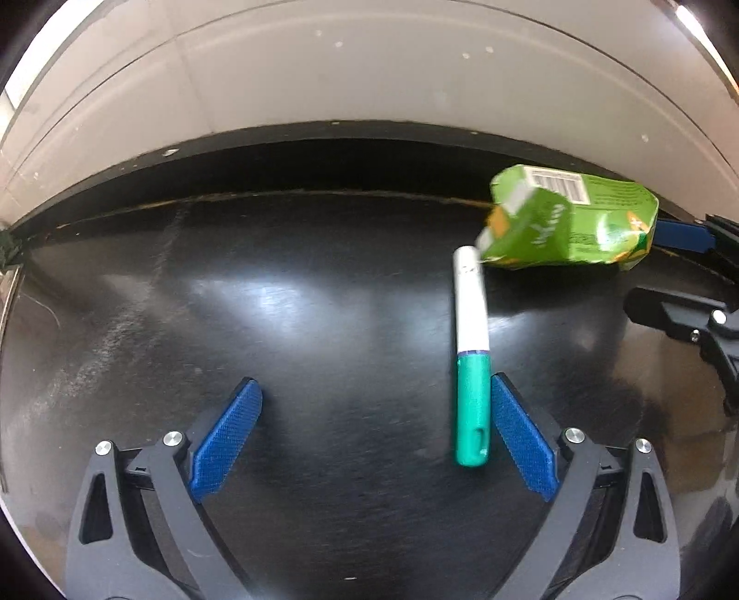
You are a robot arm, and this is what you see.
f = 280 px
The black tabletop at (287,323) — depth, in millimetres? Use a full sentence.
The black tabletop at (287,323) lies at roughly 136 millimetres from the camera.
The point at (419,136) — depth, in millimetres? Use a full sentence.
The point at (419,136) lies at roughly 129 millimetres from the camera.
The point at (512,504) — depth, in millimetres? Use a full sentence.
The point at (512,504) lies at roughly 98 millimetres from the camera.
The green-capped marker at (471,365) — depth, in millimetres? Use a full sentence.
The green-capped marker at (471,365) lies at roughly 109 millimetres from the camera.
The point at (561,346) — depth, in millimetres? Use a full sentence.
The point at (561,346) lies at roughly 129 millimetres from the camera.
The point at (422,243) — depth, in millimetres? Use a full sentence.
The point at (422,243) lies at roughly 153 millimetres from the camera.
